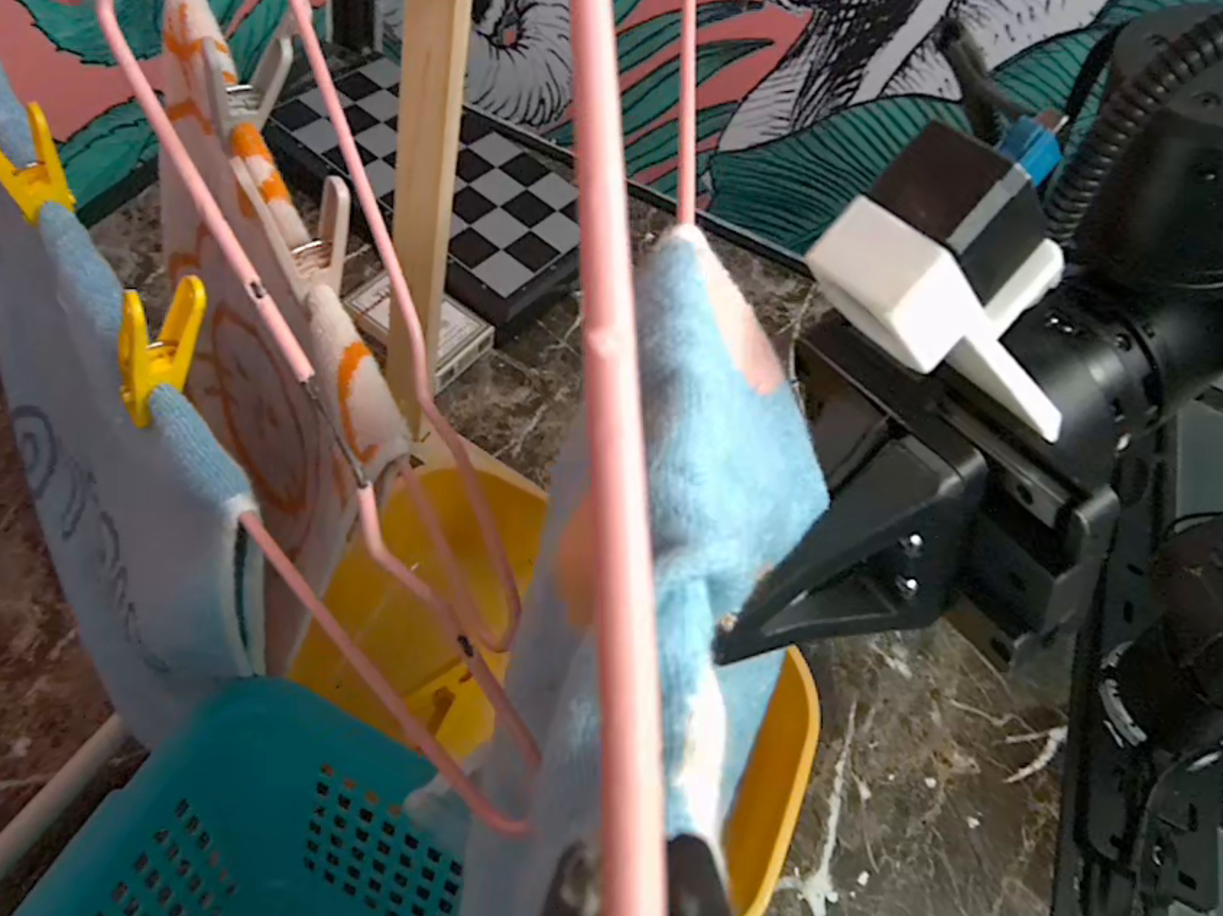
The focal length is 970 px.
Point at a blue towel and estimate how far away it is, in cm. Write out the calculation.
Pixel: (132, 584)
Edges: (43, 207), (209, 694)
Span in pixels = sqrt((209 - 43)^2 + (694 - 207)^2) = 515 px
Real span ≈ 19.1 cm
Depth = focal length * real span / span in pixels = 970 * 19.1 / 515 = 36.0 cm
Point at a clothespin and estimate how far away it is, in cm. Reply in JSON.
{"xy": [151, 361], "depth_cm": 32.3}
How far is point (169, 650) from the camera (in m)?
0.389
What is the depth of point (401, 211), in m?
0.484
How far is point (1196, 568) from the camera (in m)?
0.483
